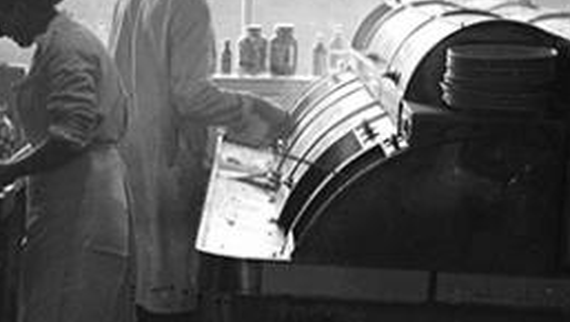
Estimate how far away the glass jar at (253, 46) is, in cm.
714.8
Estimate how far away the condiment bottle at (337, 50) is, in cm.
698.8
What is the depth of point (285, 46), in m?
7.152
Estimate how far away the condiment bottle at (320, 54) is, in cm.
718.8
